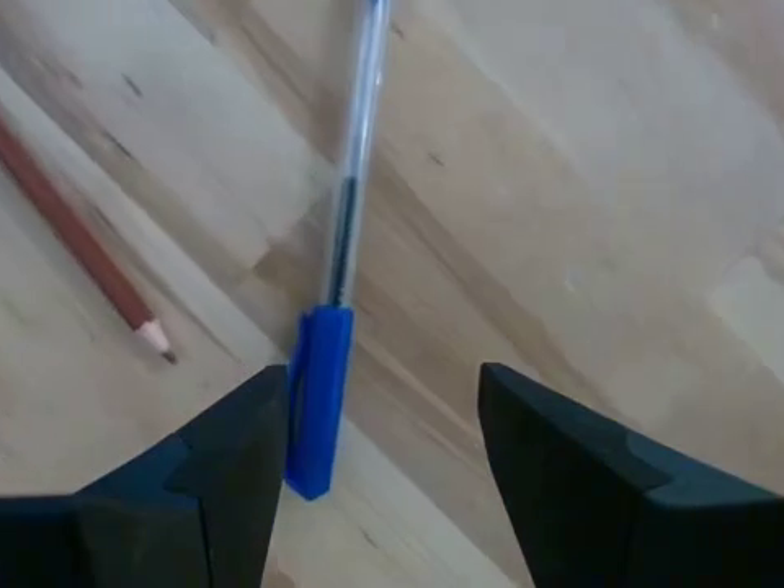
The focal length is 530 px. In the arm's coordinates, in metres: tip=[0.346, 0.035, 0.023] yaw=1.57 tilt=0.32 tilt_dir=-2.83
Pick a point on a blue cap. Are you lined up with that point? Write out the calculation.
Blue cap: at (317, 392)
Where the gripper would land: (390, 358)
Error right in the image ≈ -0.018 m
Error up in the image ≈ -0.008 m
Image right, in the arm's axes = (cos(yaw), sin(yaw)) = (cos(1.57), sin(1.57)) = (0.001, 1.000)
Image up, in the arm's axes = (-sin(yaw), cos(yaw)) = (-1.000, 0.001)
Move = error right * image right + error up * image up = -0.018 * (0.001, 1.000) + (-0.008) * (-1.000, 0.001) = (0.008, -0.018) m
New position = tip + move = (0.346, 0.035) + (0.008, -0.018) = (0.354, 0.017) m
Length of the move = sqrt(0.008^2 + (-0.018)^2) = 0.01970 m
Lined up (within 0.02 m)? 0.01970 < 0.02, so yes
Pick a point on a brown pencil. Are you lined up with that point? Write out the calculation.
Brown pencil: at (20, 164)
Where the gripper would land: (390, 358)
Error right in the image ≈ -0.098 m
Error up in the image ≈ 0.052 m
Image right, in the arm's axes = (cos(yaw), sin(yaw)) = (cos(1.57), sin(1.57)) = (0.001, 1.000)
Image up, in the arm's axes = (-sin(yaw), cos(yaw)) = (-1.000, 0.001)
Move = error right * image right + error up * image up = -0.098 * (0.001, 1.000) + 0.052 * (-1.000, 0.001) = (-0.052, -0.098) m
New position = tip + move = (0.346, 0.035) + (-0.052, -0.098) = (0.294, -0.063) m
Length of the move = sqrt((-0.052)^2 + (-0.098)^2) = 0.111 m
Lined up (within 0.02 m)? 0.111 >= 0.02, so no
